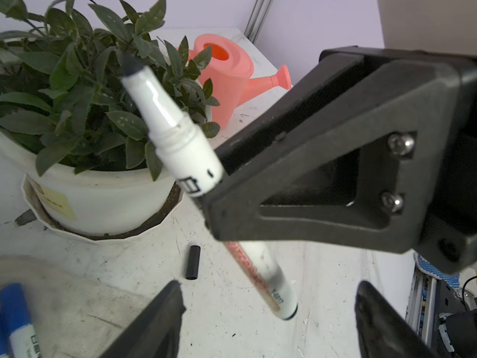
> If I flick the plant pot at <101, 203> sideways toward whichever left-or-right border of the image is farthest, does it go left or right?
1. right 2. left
1
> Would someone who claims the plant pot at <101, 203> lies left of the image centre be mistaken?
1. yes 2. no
2
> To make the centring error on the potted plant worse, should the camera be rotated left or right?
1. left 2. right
2
